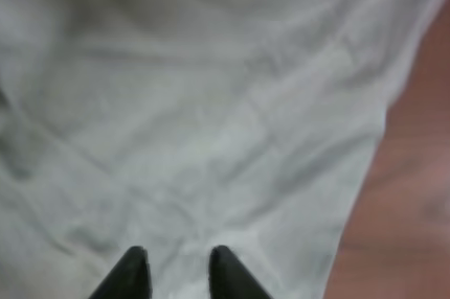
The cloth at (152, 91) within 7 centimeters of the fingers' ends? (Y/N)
N
